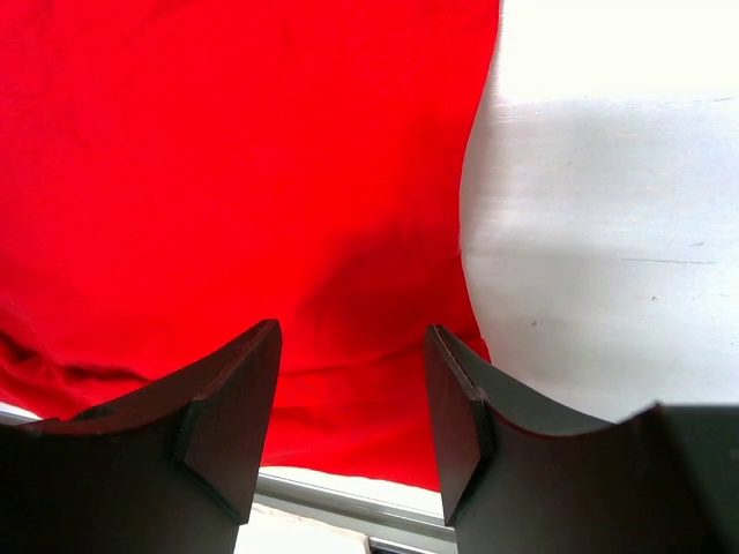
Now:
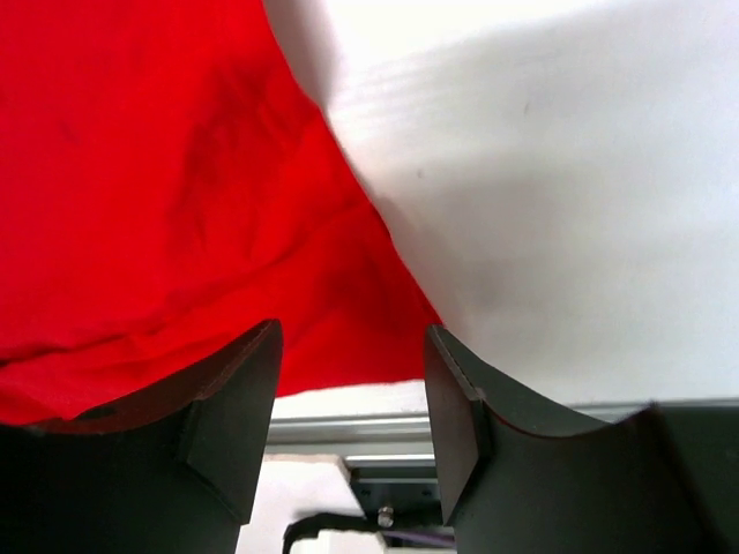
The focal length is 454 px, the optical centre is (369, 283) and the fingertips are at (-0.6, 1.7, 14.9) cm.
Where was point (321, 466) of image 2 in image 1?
[346, 541]
